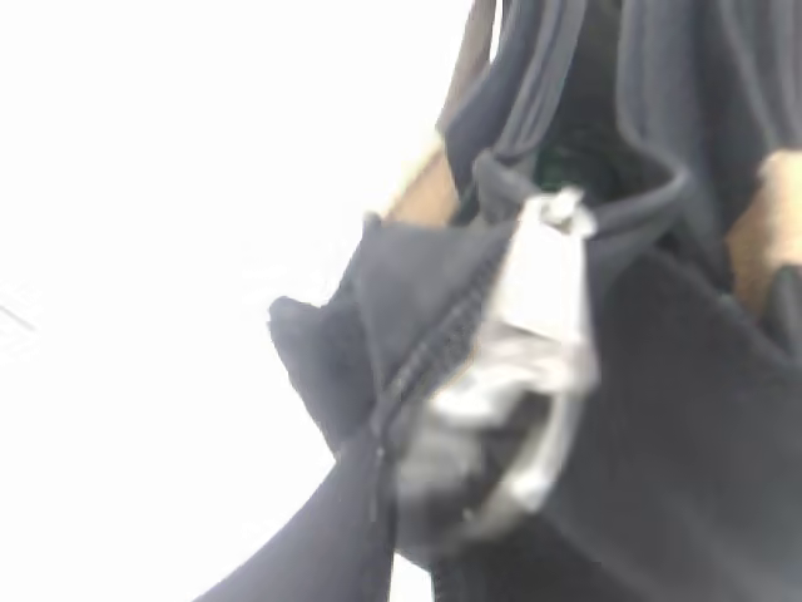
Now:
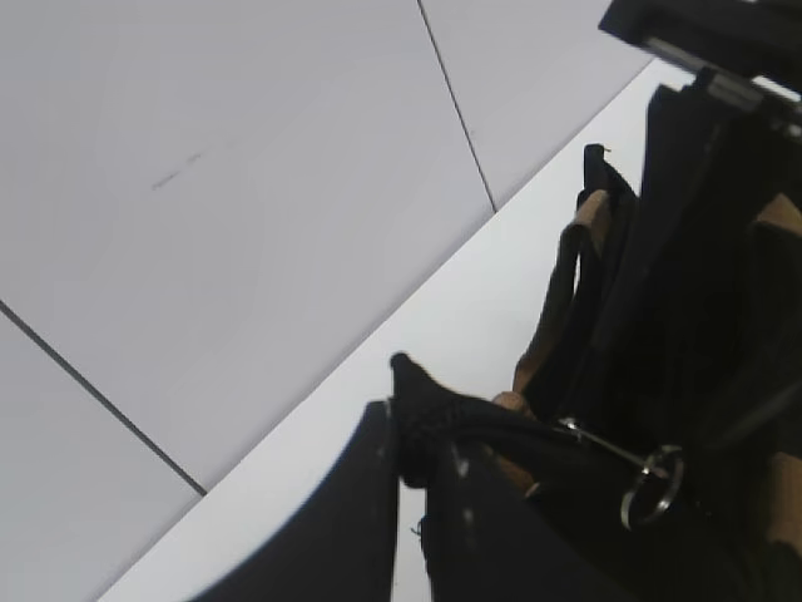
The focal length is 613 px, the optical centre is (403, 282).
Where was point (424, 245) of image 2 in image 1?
out of view
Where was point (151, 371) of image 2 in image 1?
out of view
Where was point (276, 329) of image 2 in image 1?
out of view
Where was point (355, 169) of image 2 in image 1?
out of view
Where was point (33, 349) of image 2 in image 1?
out of view
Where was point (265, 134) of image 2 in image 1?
out of view
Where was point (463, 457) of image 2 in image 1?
on the gripper
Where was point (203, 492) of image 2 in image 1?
out of view
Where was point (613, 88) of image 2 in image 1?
out of view
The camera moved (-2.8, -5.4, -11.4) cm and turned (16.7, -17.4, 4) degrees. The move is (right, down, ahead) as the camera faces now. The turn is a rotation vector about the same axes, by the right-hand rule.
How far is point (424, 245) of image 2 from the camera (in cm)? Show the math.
Match in image 1: out of view, so can't triangulate
Depth ≈ 60.5 cm
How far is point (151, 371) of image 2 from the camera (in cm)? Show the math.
Match in image 1: out of view, so can't triangulate
Depth ≈ 46.6 cm
